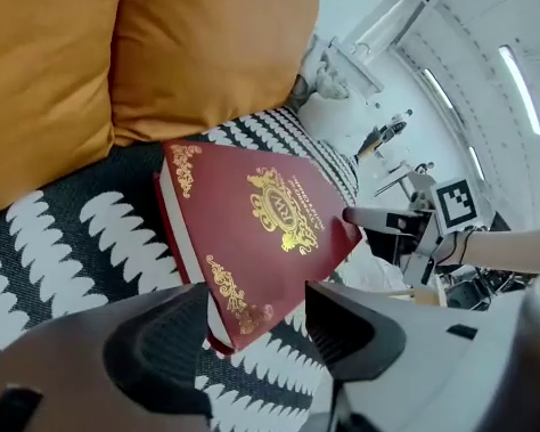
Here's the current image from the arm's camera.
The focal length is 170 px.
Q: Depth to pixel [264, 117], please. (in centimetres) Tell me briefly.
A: Depth: 38.3 centimetres.
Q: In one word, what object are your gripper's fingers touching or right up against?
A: Book
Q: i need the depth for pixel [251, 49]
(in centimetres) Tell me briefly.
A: Close to 18.2 centimetres.
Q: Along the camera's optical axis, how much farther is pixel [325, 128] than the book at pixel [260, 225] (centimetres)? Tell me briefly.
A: Looks like 29.6 centimetres.
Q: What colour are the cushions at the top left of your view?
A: Mustard orange
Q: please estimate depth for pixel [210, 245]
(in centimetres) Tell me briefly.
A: 11.5 centimetres or so.
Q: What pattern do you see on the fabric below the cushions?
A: White jagged-edged stripes on black
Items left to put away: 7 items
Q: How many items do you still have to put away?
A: 7 items
